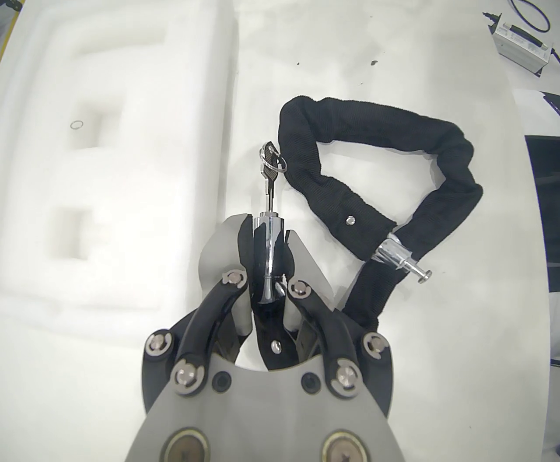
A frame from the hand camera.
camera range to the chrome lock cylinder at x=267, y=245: 11.5 centimetres
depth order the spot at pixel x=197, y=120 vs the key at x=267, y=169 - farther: the spot at pixel x=197, y=120
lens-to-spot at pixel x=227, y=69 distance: 18.7 centimetres
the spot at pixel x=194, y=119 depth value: 14.7 centimetres
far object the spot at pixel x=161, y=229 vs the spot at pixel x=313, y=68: the spot at pixel x=313, y=68
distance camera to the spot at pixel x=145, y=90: 16.0 centimetres
